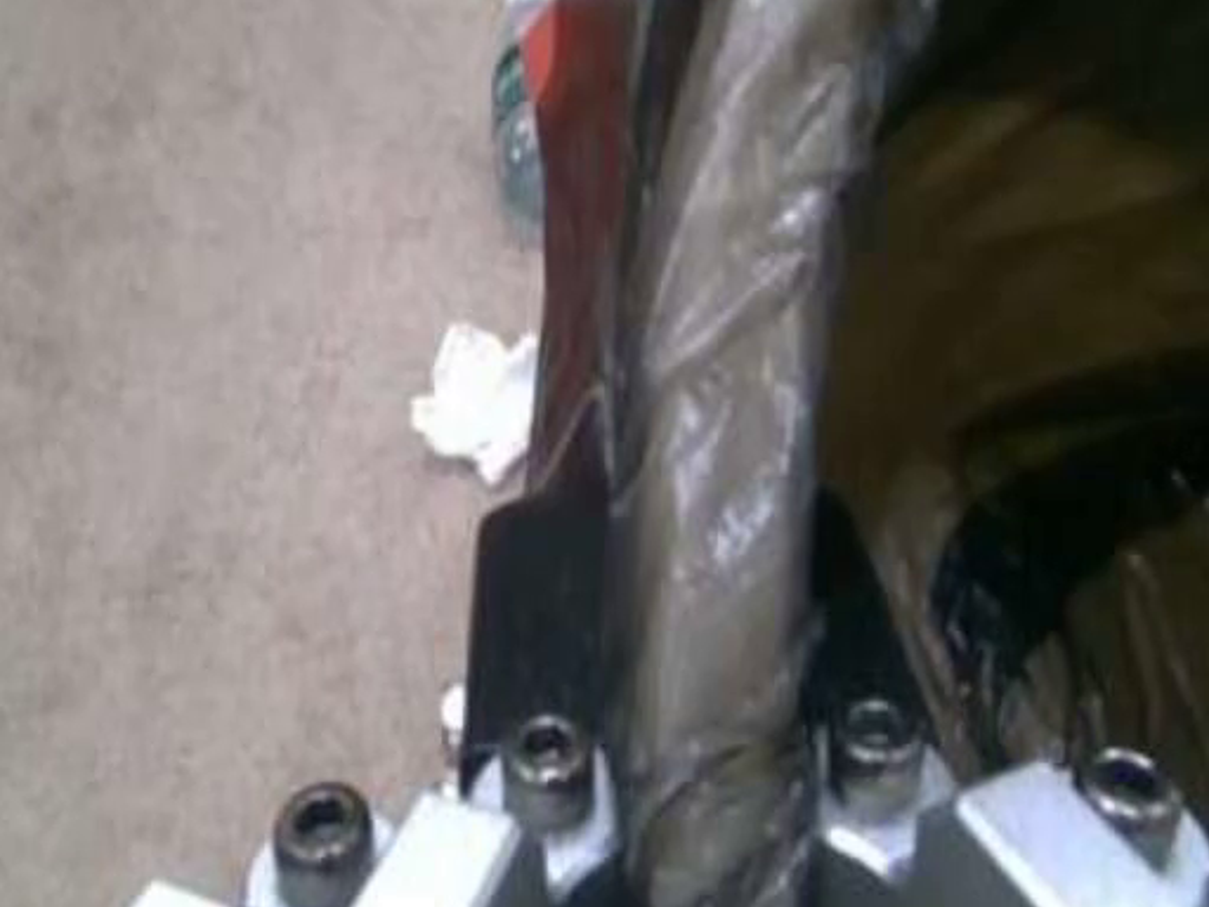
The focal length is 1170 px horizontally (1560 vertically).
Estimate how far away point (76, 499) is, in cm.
56.1
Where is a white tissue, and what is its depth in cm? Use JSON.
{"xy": [478, 393], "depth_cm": 62.8}
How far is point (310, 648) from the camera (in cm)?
52.7
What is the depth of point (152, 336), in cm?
62.6
